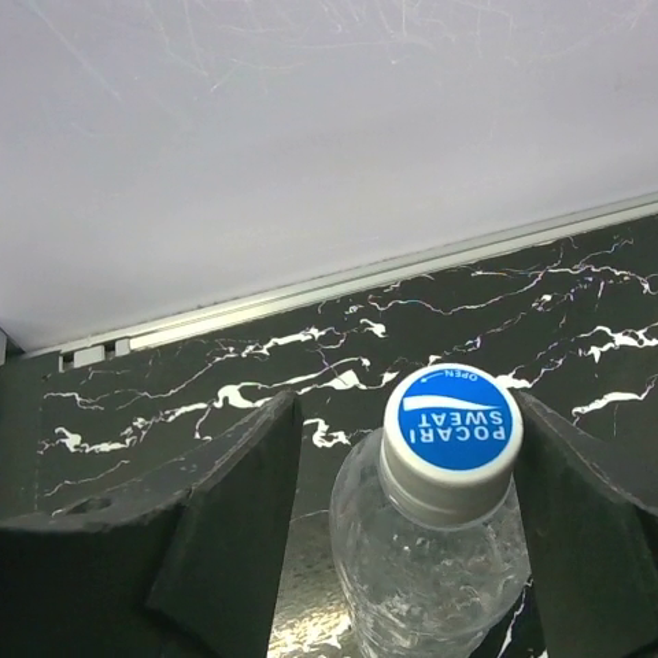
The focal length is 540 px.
Vertical direction of the bottle from the white cap located at <453, 424> in the frame: down
The direction the white cap located at <453, 424> must move sideways to be horizontally centred in the image is left.
